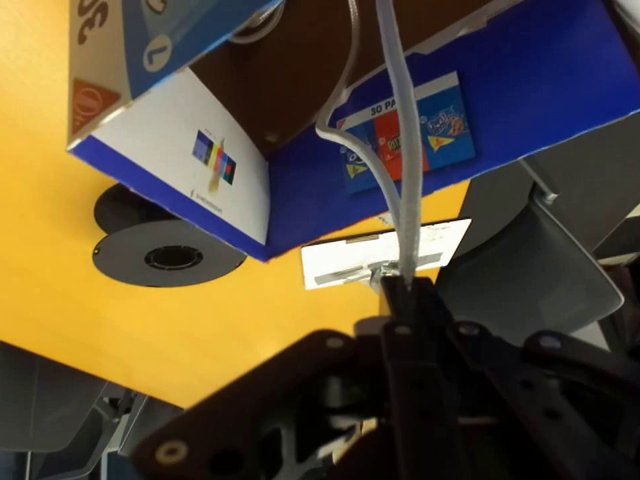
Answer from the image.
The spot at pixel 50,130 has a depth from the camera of 0.503 m.
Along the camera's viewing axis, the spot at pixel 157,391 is 1.566 m out.
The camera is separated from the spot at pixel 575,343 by 0.118 m.
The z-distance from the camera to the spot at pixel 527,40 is 0.259 m.
